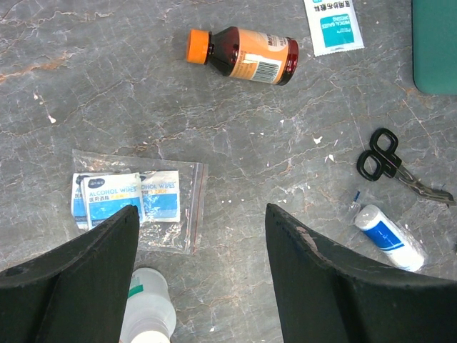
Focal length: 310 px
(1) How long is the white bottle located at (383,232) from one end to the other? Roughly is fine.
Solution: About 4 in, I think.
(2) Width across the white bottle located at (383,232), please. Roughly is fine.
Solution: I'd estimate 1 in.
